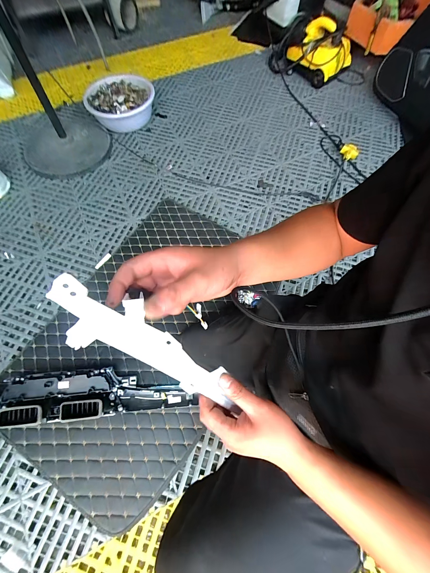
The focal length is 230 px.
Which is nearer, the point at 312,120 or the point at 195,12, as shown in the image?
the point at 312,120

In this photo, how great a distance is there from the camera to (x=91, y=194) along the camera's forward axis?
1.118 metres

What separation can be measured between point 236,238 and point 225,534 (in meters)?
0.871

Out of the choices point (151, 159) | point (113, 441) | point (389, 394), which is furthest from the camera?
point (151, 159)

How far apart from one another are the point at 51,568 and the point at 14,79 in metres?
2.524

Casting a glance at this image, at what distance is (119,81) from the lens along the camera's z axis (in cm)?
131.9

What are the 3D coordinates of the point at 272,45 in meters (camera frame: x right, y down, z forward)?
(0.411, -1.740, 1.637)

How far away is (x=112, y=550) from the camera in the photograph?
0.616m

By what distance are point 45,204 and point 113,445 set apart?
1.103 metres

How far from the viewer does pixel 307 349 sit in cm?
38.6

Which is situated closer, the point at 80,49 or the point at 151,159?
the point at 151,159

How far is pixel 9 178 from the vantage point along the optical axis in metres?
1.145

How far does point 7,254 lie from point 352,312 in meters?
1.283

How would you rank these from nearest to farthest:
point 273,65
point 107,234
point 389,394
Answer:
point 389,394
point 107,234
point 273,65

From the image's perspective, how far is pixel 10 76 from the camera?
1.537 m

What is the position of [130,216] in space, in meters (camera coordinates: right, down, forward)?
(-0.396, -0.325, 1.060)

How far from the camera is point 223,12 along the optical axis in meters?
1.830

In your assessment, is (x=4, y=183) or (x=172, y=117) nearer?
(x=4, y=183)

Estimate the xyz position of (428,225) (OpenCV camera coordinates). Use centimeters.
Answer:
(18.6, -5.3, 19.8)

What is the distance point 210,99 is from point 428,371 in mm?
1767

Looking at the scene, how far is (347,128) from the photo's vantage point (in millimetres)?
1312

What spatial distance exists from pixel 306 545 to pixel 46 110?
5.666 ft

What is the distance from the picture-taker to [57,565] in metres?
0.606
